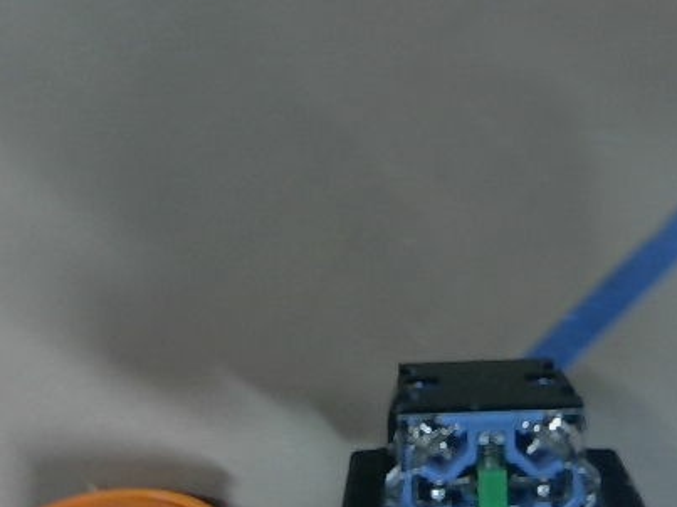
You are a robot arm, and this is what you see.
What distance separates pixel [530, 321] from the camera (metres)?
Approx. 0.180m
Depth estimate for pixel [590, 355], please. Answer in metres.
Approx. 0.182m
Tell me how far into the scene pixel [69, 19] sits, measured from the camera. Answer in metres.
Approx. 0.167m
Which is further into the scene, pixel [536, 383] or pixel [321, 141]?
Pixel [321, 141]
how far is it pixel [138, 348] to pixel [530, 321]
Answer in metres.
Approx. 0.090m
Is it more than 0.3m from the camera to pixel [126, 279]? (yes/no)
No
